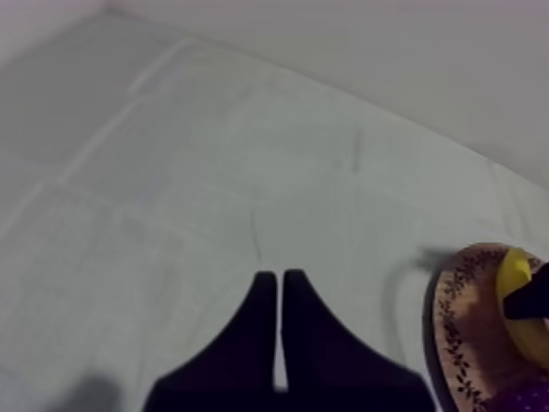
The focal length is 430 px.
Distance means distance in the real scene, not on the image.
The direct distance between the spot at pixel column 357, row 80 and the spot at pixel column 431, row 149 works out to 153 mm.
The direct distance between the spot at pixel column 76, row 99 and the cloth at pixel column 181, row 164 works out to 166 mm.
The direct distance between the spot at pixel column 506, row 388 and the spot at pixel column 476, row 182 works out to 342 mm.
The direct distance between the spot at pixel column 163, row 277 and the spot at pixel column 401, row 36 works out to 474 mm.
